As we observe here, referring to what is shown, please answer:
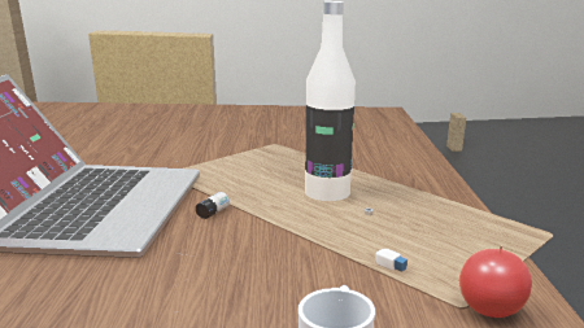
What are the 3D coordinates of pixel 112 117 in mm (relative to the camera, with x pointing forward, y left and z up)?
(1372, 421, 106)

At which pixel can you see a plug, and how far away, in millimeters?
(391,259), 671 millimeters

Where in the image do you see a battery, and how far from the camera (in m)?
(212,205), 0.827 m

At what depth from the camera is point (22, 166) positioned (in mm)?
872

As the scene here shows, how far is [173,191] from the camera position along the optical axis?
2.936ft

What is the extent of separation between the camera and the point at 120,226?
0.78 m

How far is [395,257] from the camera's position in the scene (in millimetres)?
672

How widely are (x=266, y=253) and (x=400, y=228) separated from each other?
0.666 feet

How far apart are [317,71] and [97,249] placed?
0.39 m

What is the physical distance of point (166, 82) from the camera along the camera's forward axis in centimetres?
284.2

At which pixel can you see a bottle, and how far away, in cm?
(330, 114), 84.2 cm

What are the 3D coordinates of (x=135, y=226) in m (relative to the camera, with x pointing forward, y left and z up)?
(0.775, 0.211, -0.087)

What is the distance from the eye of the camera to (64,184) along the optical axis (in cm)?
91.6

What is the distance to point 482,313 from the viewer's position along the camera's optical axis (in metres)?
0.57

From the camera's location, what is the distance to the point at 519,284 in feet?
1.79
